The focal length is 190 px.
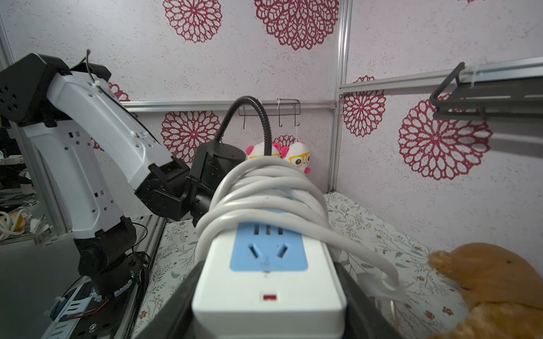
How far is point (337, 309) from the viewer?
0.064 meters

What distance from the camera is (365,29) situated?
2.246 feet

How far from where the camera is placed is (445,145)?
0.496 m

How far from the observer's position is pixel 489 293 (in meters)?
0.293

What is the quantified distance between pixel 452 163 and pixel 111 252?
31.31 inches

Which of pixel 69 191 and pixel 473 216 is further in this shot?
pixel 473 216

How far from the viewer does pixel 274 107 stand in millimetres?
741

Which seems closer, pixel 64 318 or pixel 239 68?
pixel 64 318

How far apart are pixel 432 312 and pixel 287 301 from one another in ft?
1.567

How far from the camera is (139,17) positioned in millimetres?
568

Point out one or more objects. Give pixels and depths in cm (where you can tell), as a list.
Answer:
- power strip (269, 282): 7.1 cm
- plug (387, 282)
- cord (264, 188)

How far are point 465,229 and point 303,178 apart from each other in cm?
60.3

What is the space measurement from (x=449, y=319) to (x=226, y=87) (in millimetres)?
799

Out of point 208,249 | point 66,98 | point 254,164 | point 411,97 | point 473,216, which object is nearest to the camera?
point 208,249

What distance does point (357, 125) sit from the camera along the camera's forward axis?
0.768 metres

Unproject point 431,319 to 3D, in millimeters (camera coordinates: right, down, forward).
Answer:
(300, 265, 351)

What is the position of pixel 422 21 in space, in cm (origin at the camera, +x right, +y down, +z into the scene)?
(41.2, -36.4, 51.0)

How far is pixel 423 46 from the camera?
51.6cm
